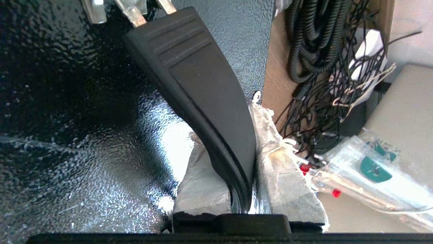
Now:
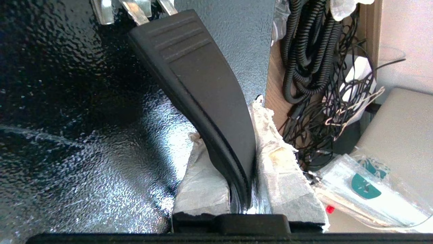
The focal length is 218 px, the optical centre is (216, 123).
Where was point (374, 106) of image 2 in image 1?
[383, 85]
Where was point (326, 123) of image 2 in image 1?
[334, 104]
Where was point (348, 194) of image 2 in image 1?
[357, 177]
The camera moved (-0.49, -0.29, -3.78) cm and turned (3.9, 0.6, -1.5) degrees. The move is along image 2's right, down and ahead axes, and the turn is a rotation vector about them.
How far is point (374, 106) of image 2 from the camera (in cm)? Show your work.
Same point in image 1: (383, 85)
Lens distortion: small
Without the rotation = (383, 85) rotated by (-3.9, -0.6, 1.5) degrees = (379, 105)
Parallax in x = 379 - 374 = 5 px, too small to triangulate
Estimated depth: about 96.5 cm
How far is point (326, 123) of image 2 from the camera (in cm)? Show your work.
Same point in image 1: (334, 104)
Lens distortion: small
Without the rotation = (334, 104) rotated by (-3.9, -0.6, 1.5) degrees = (331, 122)
Parallax in x = 331 - 326 = 5 px, too small to triangulate
Estimated depth: about 78.7 cm
